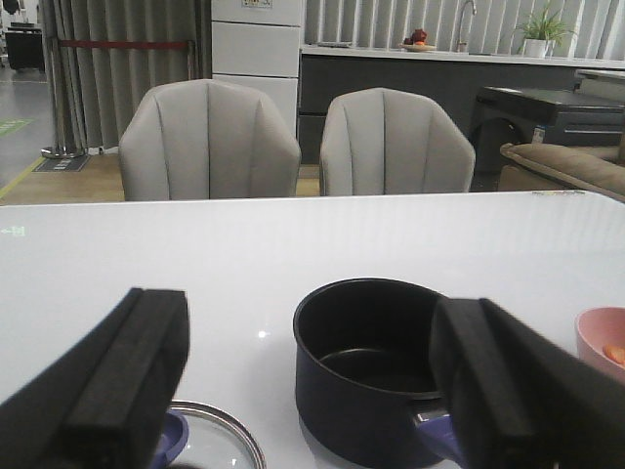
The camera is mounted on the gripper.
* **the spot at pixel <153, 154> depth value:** 128.0 cm
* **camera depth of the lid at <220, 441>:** 40.4 cm
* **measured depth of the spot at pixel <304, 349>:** 38.5 cm
